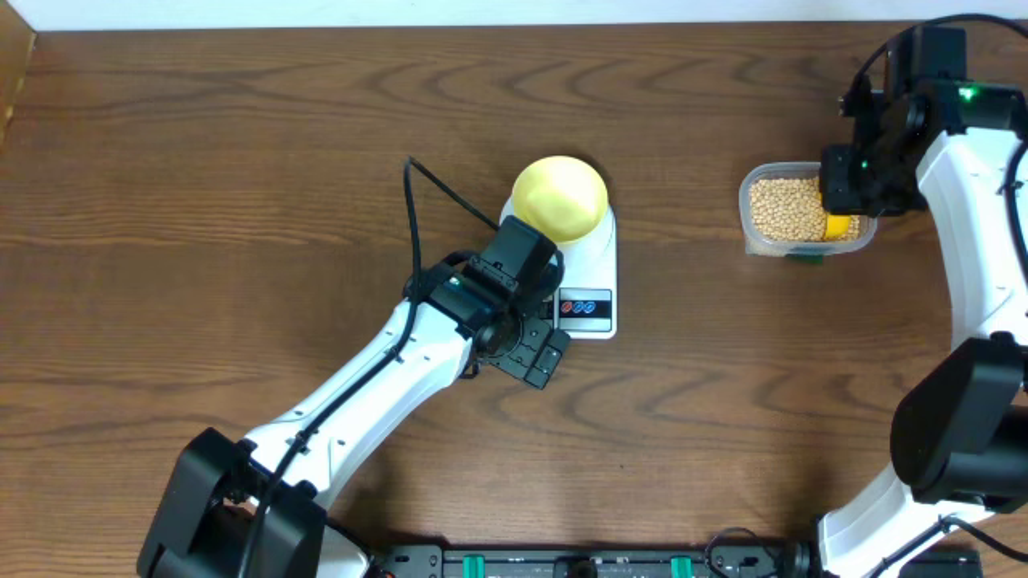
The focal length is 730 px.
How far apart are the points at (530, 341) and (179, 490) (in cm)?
38.6
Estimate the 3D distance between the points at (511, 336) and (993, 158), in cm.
41.1
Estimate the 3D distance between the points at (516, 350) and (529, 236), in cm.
15.6
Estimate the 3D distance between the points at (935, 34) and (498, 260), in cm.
41.3
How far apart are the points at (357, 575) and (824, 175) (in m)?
0.59
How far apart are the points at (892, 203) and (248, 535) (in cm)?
64.4
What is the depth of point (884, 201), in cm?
70.8
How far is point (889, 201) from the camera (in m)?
0.71
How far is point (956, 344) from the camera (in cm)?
48.4
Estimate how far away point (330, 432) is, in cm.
46.1
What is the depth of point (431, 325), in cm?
54.9
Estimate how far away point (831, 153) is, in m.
0.73
